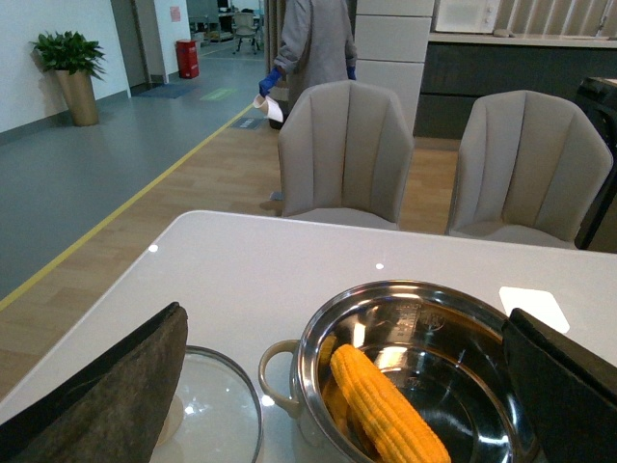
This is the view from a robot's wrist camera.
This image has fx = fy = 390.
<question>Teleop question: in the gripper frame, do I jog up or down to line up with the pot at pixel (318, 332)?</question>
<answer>It's down in the gripper's frame.</answer>
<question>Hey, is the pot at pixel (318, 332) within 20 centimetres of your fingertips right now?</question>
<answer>No.</answer>
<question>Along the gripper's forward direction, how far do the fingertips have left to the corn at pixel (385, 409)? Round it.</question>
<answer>14 centimetres more.</answer>
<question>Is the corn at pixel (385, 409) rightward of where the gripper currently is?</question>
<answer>Yes.</answer>
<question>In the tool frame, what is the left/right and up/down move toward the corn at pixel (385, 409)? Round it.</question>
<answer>Go 6 centimetres right and 23 centimetres down.</answer>
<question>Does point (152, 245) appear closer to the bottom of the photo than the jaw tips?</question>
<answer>No.</answer>
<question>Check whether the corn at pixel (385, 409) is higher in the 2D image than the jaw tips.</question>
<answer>No.</answer>
